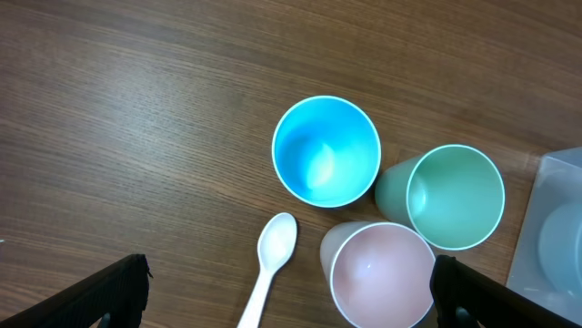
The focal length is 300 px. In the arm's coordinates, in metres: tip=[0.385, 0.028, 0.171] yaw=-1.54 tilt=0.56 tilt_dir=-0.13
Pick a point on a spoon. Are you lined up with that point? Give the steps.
Spoon: at (277, 238)
Spot straight below the gripper: (270, 220)
Error right in the image ≈ 0.008 m
Error up in the image ≈ -0.016 m
Image right, in the arm's axes = (cos(yaw), sin(yaw)) = (cos(-1.54), sin(-1.54)) = (0.031, -1.000)
Image up, in the arm's axes = (-sin(yaw), cos(yaw)) = (1.000, 0.031)
Move = error right × image right + error up × image up = 0.008 × (0.031, -1.000) + (-0.016) × (1.000, 0.031) = (-0.016, -0.008) m
Goal = tip + move = (0.385, 0.028) + (-0.016, -0.008) = (0.369, 0.020) m
Length of the move = √((-0.016)² + (-0.008)²) = 0.018 m
Lined up (within 0.02 m)? 0.018 < 0.02, so yes
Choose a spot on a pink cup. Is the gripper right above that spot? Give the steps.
Pink cup: at (358, 272)
Spot straight below the gripper: (270, 220)
Error right in the image ≈ 0.080 m
Error up in the image ≈ -0.045 m
Image right, in the arm's axes = (cos(yaw), sin(yaw)) = (cos(-1.54), sin(-1.54)) = (0.031, -1.000)
Image up, in the arm's axes = (-sin(yaw), cos(yaw)) = (1.000, 0.031)
Move = error right × image right + error up × image up = 0.080 × (0.031, -1.000) + (-0.045) × (1.000, 0.031) = (-0.043, -0.081) m
Goal = tip + move = (0.385, 0.028) + (-0.043, -0.081) = (0.342, -0.053) m
Length of the move = √((-0.043)² + (-0.081)²) = 0.092 m
Lined up (within 0.02 m)? 0.092 ≥ 0.02, so no
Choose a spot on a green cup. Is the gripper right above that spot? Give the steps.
Green cup: at (439, 190)
Spot straight below the gripper: (270, 220)
Error right in the image ≈ 0.158 m
Error up in the image ≈ 0.028 m
Image right, in the arm's axes = (cos(yaw), sin(yaw)) = (cos(-1.54), sin(-1.54)) = (0.031, -1.000)
Image up, in the arm's axes = (-sin(yaw), cos(yaw)) = (1.000, 0.031)
Move = error right × image right + error up × image up = 0.158 × (0.031, -1.000) + 0.028 × (1.000, 0.031) = (0.033, -0.157) m
Goal = tip + move = (0.385, 0.028) + (0.033, -0.157) = (0.418, -0.129) m
Length of the move = √(0.033² + (-0.157)²) = 0.160 m
Lined up (within 0.02 m)? 0.160 ≥ 0.02, so no
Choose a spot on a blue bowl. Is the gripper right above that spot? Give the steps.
Blue bowl: at (326, 140)
Spot straight below the gripper: (270, 220)
Error right in the image ≈ 0.051 m
Error up in the image ≈ 0.074 m
Image right, in the arm's axes = (cos(yaw), sin(yaw)) = (cos(-1.54), sin(-1.54)) = (0.031, -1.000)
Image up, in the arm's axes = (-sin(yaw), cos(yaw)) = (1.000, 0.031)
Move = error right × image right + error up × image up = 0.051 × (0.031, -1.000) + 0.074 × (1.000, 0.031) = (0.076, -0.049) m
Goal = tip + move = (0.385, 0.028) + (0.076, -0.049) = (0.461, -0.021) m
Length of the move = √(0.076² + (-0.049)²) = 0.090 m
Lined up (within 0.02 m)? 0.090 ≥ 0.02, so no
